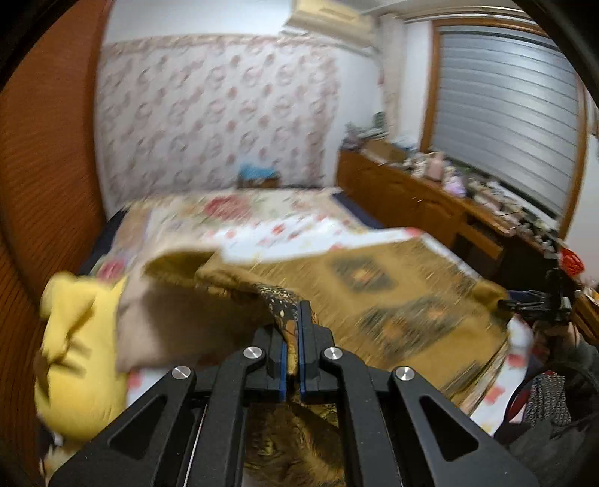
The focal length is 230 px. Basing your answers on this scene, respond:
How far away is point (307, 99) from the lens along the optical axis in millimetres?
1758

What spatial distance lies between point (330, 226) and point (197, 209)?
708mm

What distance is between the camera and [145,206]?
1.062 metres

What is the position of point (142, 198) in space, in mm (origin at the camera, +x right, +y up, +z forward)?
(-1341, 481, 1710)

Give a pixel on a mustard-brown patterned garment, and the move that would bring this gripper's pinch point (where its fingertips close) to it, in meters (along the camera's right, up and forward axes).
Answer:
[393, 289], offset (0.162, -0.024, 0.218)

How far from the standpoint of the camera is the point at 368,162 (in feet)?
6.018

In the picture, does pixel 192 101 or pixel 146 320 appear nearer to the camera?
pixel 146 320

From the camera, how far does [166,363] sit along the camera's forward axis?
20.0cm

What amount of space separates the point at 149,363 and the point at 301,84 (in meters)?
2.195

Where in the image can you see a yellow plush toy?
[75, 356]

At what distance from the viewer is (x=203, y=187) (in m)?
1.893

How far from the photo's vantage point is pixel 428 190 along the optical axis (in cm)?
131.6

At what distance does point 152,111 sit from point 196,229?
131.5 cm

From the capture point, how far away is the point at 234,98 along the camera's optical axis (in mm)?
1576

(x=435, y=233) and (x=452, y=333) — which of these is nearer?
(x=452, y=333)

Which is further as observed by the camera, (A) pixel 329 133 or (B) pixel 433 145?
(A) pixel 329 133

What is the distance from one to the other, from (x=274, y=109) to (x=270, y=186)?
0.706 meters

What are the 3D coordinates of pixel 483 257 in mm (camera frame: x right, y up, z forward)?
(1294, -32, 1193)

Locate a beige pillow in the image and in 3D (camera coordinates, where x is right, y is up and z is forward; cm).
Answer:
[179, 317], at (-12.3, -7.1, 22.3)

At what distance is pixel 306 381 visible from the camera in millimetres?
65
